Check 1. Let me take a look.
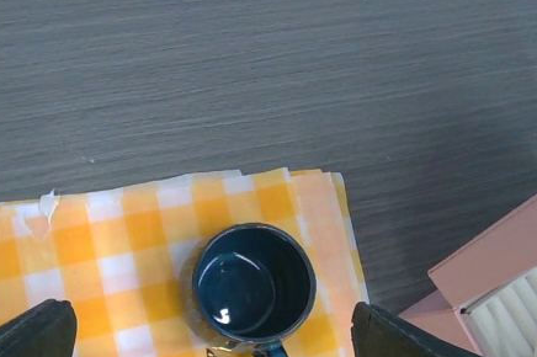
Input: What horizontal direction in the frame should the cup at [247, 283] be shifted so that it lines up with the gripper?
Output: left
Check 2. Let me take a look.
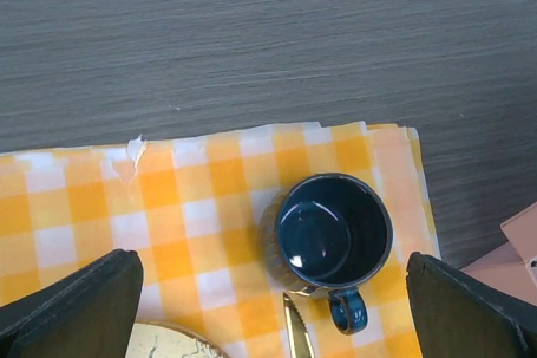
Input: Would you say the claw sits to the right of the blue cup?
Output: nope
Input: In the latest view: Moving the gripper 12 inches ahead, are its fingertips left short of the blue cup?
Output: nope
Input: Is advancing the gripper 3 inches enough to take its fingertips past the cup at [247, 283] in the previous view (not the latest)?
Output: nope
